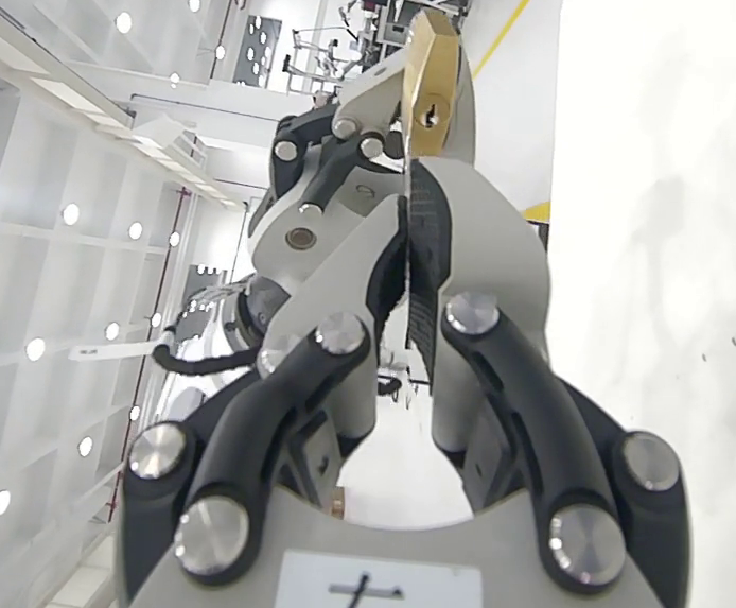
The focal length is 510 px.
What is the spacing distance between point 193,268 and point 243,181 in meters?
1.380

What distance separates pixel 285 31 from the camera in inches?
250.15

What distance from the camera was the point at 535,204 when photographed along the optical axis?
2275 mm

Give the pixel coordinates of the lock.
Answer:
(431,81)

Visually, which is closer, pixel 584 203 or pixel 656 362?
pixel 656 362

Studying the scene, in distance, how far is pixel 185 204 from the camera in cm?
698.4

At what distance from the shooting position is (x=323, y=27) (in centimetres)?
594.1

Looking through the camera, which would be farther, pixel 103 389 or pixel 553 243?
pixel 103 389

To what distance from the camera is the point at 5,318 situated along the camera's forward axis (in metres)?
4.836

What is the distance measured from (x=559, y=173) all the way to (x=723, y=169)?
205 mm

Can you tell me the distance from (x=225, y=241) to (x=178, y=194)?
36.78 inches

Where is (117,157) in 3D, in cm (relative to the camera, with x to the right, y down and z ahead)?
(-299.3, -173.6, 589.6)

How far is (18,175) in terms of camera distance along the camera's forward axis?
457.4 cm

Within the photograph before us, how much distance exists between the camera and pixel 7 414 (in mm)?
5097

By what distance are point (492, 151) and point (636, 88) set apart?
114.20 inches

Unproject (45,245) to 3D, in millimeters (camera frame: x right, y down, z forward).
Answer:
(-3239, -568, 5089)

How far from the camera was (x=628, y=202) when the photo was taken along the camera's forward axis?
34.2cm
